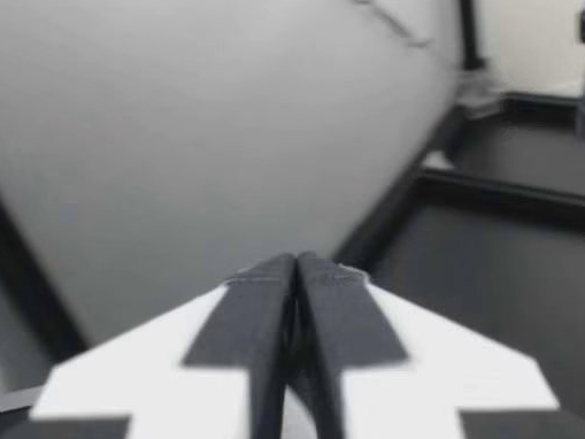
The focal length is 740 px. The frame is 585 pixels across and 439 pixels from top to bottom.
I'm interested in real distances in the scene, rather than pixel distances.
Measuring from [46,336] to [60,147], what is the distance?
4.32 inches

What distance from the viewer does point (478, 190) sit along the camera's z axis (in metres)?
0.642

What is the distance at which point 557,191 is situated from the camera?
618mm

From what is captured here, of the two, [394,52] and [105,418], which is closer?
[105,418]

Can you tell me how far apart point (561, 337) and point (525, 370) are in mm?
489

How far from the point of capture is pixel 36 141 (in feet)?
1.283

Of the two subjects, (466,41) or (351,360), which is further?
(466,41)

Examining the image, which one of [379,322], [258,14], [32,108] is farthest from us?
[258,14]

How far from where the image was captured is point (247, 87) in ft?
1.671

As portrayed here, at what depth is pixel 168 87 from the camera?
0.454m

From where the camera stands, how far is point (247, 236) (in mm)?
548

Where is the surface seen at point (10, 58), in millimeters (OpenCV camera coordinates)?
(-141, -81, 371)

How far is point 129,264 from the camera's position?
1.523ft

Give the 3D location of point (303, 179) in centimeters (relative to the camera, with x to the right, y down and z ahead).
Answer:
(0.9, -3.1, 58.3)

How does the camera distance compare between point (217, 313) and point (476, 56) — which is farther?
point (476, 56)

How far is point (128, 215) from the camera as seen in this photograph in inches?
17.85

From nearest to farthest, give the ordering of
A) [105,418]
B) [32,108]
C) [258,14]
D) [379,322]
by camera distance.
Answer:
[105,418]
[379,322]
[32,108]
[258,14]

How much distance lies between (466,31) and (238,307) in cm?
68.1

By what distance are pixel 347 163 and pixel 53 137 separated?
0.286 metres

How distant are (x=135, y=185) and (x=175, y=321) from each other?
379 mm

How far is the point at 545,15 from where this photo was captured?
0.698 metres

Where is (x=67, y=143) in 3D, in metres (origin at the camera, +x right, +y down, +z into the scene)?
(-0.124, -0.042, 0.406)

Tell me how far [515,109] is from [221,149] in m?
0.363
